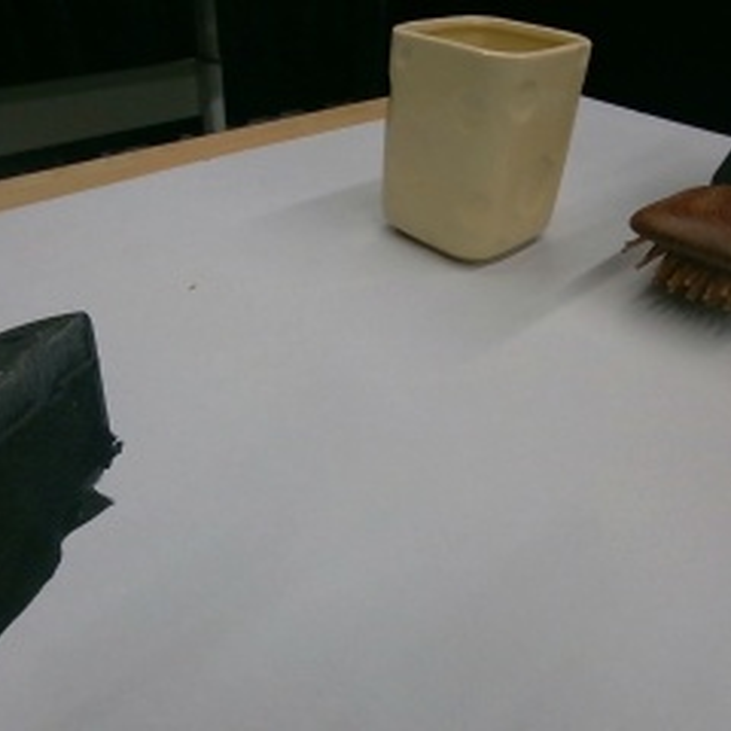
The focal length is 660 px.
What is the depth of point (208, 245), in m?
0.372
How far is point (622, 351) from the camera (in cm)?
31.0
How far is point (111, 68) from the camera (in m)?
1.851
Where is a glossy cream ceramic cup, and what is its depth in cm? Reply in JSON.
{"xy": [488, 71], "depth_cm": 30.1}
